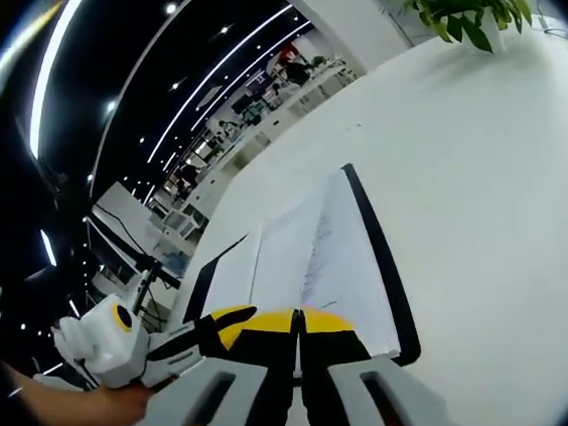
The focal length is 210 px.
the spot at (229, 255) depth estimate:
48.3 centimeters
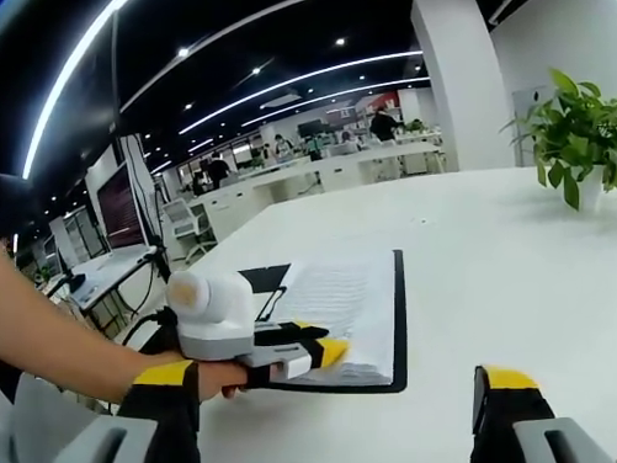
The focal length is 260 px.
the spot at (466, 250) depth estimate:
41.7 centimeters
